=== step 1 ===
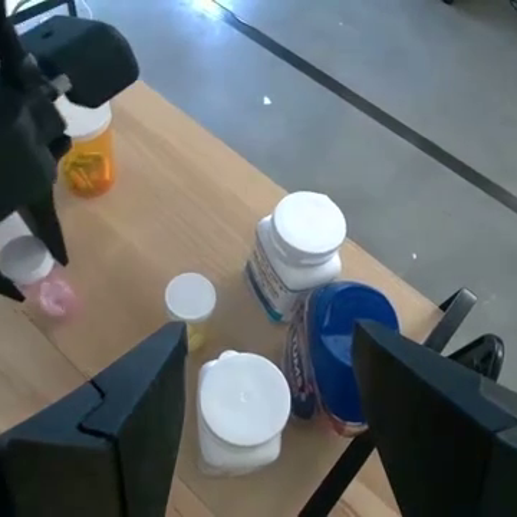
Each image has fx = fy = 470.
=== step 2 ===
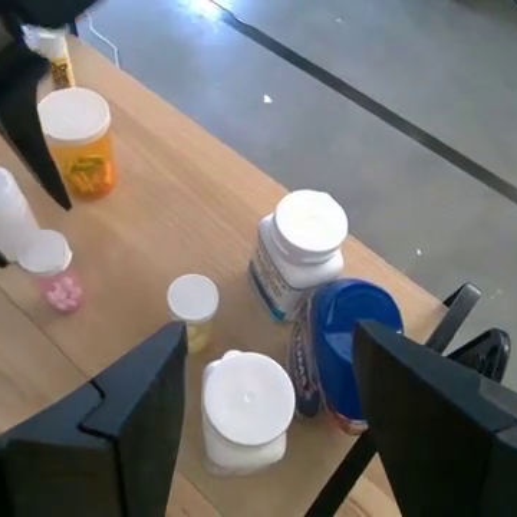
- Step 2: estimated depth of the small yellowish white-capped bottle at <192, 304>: 23.8 cm
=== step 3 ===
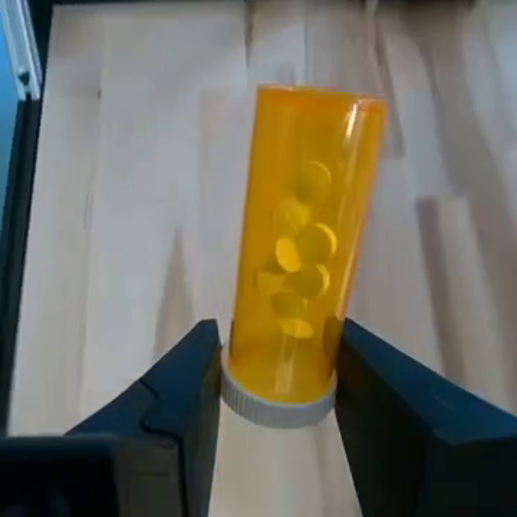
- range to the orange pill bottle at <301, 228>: 8.2 cm
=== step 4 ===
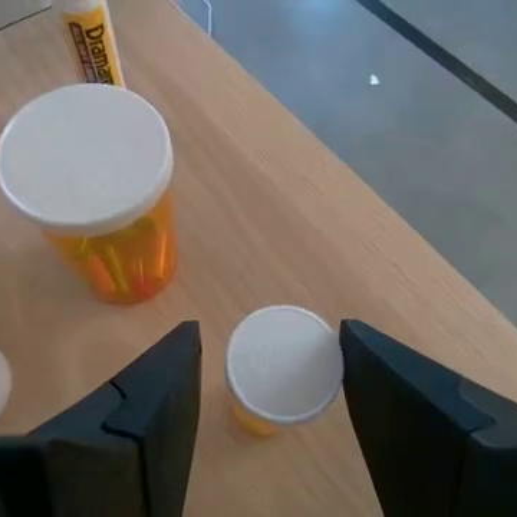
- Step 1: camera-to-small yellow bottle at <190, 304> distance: 23.8 cm
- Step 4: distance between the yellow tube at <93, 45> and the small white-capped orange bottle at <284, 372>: 13.7 cm
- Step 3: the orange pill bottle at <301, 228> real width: 2.2 cm
